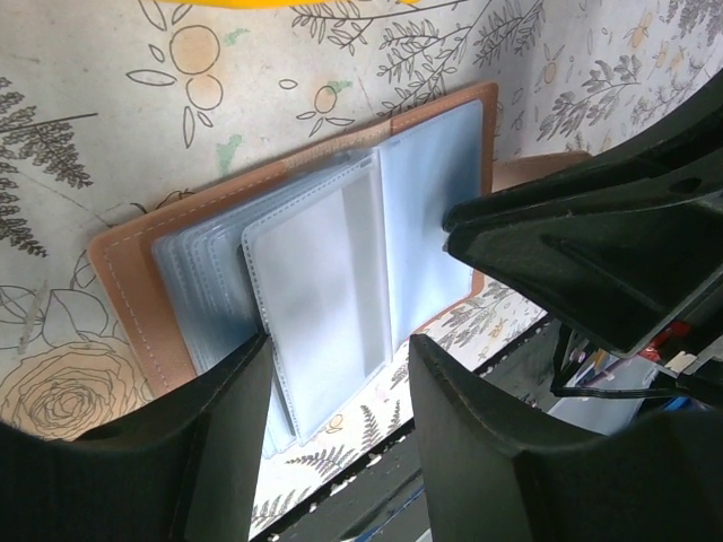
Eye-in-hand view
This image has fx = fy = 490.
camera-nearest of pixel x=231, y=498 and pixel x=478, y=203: pixel x=231, y=498
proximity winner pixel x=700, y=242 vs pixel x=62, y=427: pixel x=62, y=427
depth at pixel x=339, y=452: 23.2 centimeters
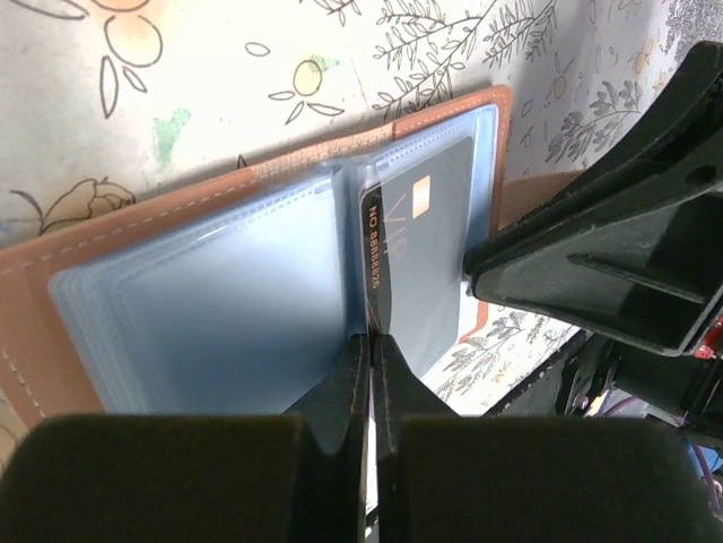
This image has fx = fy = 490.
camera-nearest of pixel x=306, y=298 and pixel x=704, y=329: pixel x=306, y=298
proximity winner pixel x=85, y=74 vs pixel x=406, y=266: pixel x=85, y=74
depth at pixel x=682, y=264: 16.2 centimeters
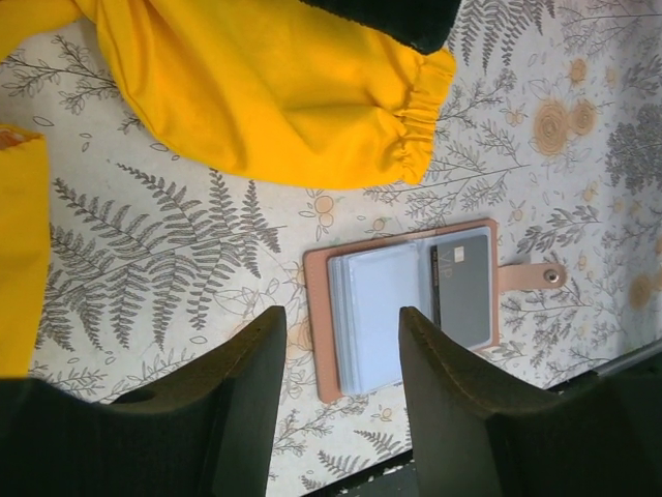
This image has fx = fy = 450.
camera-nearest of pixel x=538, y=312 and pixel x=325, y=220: pixel x=325, y=220
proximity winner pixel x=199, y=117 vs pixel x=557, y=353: pixel x=199, y=117
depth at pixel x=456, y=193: 32.5 centimeters
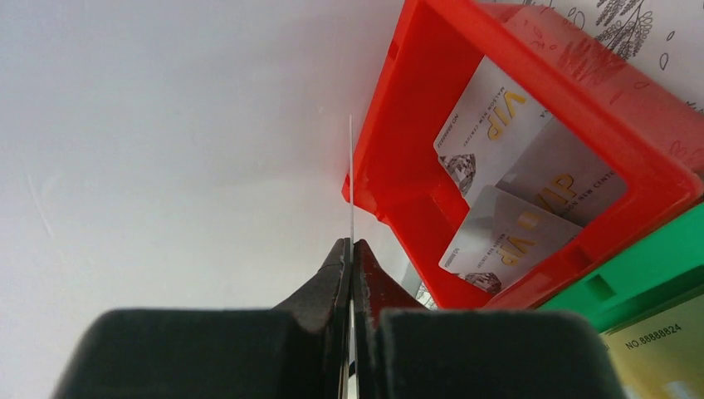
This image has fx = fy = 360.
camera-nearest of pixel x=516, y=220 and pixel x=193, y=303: pixel x=516, y=220
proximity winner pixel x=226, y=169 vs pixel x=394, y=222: pixel x=226, y=169
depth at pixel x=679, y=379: 14.1 centimeters
